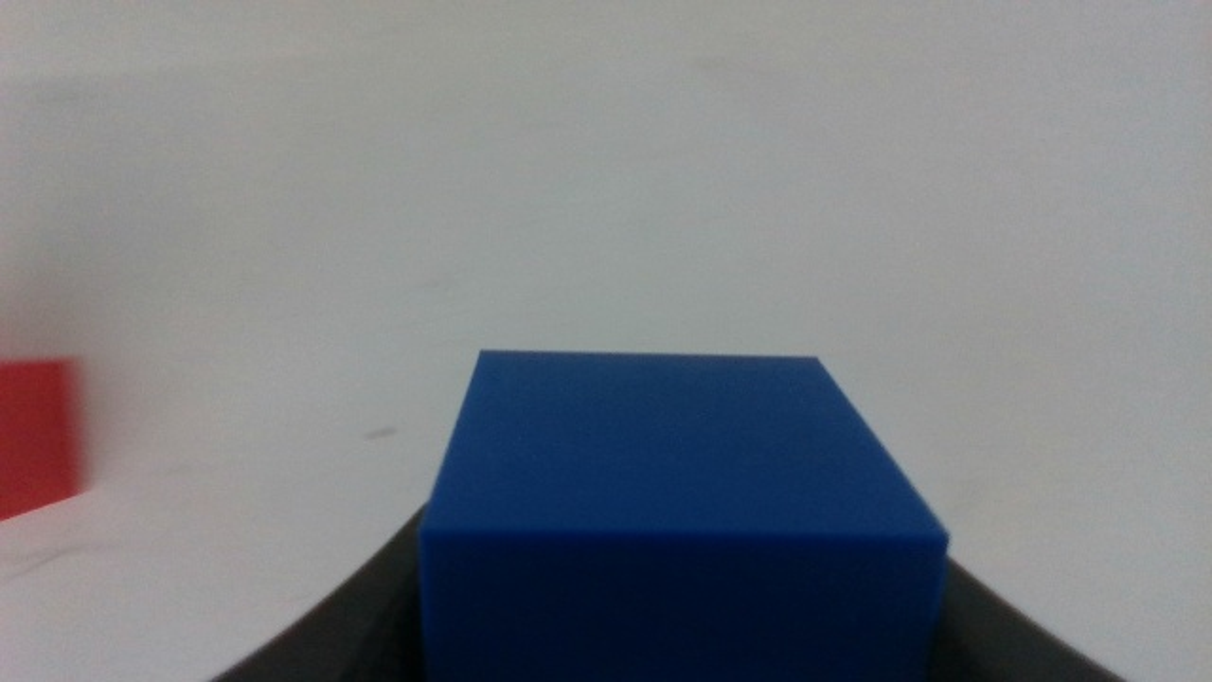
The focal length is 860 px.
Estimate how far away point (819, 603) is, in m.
0.099
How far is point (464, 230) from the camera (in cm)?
31.4
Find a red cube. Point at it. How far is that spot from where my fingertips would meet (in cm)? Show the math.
Where the fingertips would meet: at (654, 567), depth ≈ 11.9 cm
Red cube: at (38, 440), depth ≈ 28.7 cm
Ahead = object depth - fingertip depth = 28.7 - 11.9 = 16.8 cm
Right of the fingertips ≈ -19.6 cm
Down from the fingertips ≈ 0.2 cm
Distance = √(ahead² + right² + down²) = √(16.8² + (-19.6)² + 0.2²) = 25.8 cm
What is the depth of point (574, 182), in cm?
31.5
